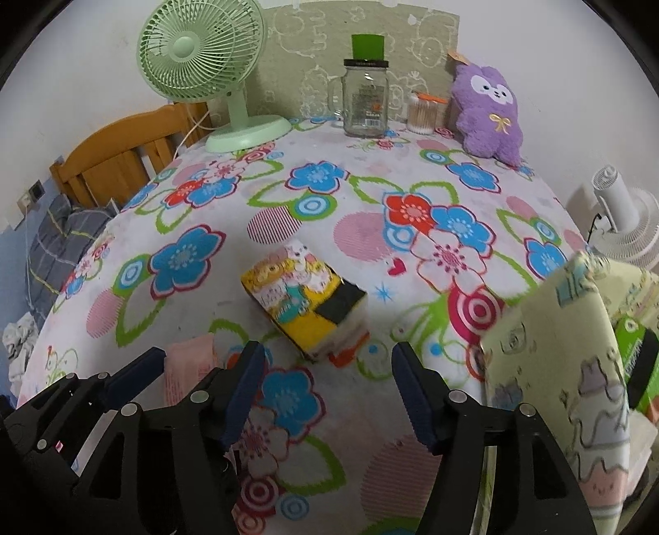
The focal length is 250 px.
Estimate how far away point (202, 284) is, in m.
0.193
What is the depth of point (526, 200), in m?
0.261
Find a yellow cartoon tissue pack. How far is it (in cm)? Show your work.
Position in the image: (319, 309)
Edges: (278, 328), (336, 273)
Span in the image = √((336 - 278)² + (328 - 273)²) = 80 px
True span ≈ 4.9 cm
Distance from the camera = focal length × true span / span in the image = 250 × 4.9 / 80 = 15.3 cm
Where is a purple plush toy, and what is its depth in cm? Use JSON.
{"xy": [488, 123], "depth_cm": 29.9}
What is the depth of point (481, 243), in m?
0.207
